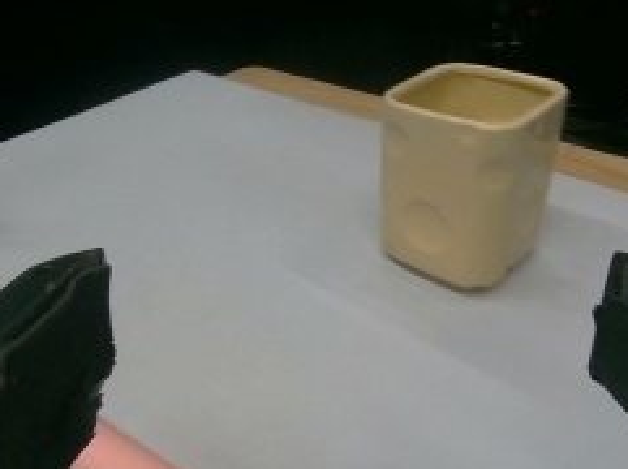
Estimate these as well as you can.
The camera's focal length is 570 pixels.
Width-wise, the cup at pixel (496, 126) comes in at 9.6 cm.
